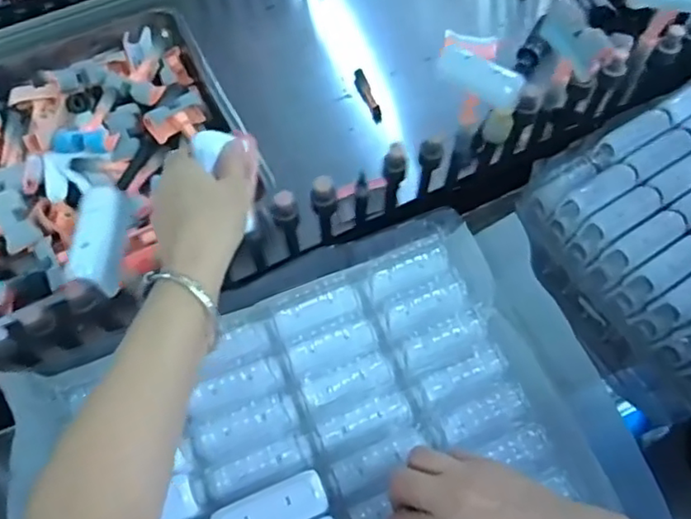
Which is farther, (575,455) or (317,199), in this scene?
(317,199)

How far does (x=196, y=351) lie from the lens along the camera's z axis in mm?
365

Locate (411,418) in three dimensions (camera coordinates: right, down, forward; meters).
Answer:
(0.050, 0.119, 0.452)

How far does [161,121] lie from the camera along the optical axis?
756mm

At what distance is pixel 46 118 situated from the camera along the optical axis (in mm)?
767

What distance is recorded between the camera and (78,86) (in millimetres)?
805

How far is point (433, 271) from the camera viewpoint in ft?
1.628

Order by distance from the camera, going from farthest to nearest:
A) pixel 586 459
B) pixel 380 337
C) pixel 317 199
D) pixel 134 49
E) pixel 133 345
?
1. pixel 134 49
2. pixel 317 199
3. pixel 380 337
4. pixel 586 459
5. pixel 133 345

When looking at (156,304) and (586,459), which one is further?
(586,459)

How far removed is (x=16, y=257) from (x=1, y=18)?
0.410m

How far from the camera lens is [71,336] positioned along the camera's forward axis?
0.552 m

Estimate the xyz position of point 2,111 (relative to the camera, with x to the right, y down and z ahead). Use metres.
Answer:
(-0.455, -0.195, 0.803)

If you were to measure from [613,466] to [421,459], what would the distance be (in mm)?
169

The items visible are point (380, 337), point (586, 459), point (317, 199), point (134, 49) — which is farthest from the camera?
point (134, 49)

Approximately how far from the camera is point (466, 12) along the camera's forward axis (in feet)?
3.895

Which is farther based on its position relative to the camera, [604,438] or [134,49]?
[134,49]

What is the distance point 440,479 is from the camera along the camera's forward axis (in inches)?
13.97

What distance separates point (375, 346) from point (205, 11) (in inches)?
31.60

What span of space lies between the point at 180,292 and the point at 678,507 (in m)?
0.558

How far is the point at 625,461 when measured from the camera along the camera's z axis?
440 mm

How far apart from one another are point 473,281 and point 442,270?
2.7cm

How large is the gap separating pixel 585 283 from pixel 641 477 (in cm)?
22.4

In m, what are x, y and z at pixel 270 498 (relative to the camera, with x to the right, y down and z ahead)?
(-0.049, 0.157, 0.398)
